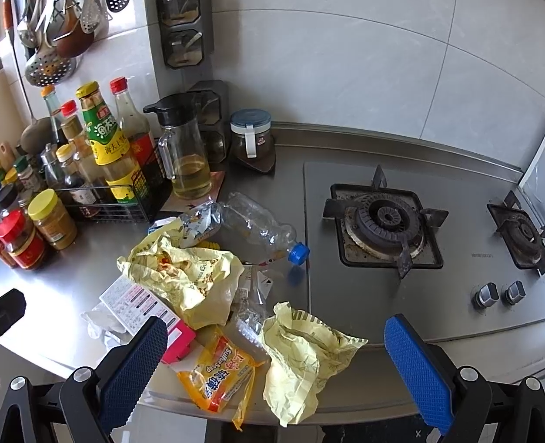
Query: Find the depth of the spot at (x=194, y=274). Use meters. Leave out the unit.
Result: 0.311
Query: please estimate depth for the spot at (x=257, y=101)
Use meters. Leave out the unit.
Result: 0.578
Query: How far away from the viewer does the spot at (x=332, y=308) sit in meters? Leave out the unit.
Result: 0.344
Query: the spot at (x=349, y=190) or the spot at (x=135, y=197) nearer to camera
Result: spot at (x=135, y=197)
Query: distance camera the spot at (x=146, y=92)
Use meters. Leave out the unit.
Result: 0.430
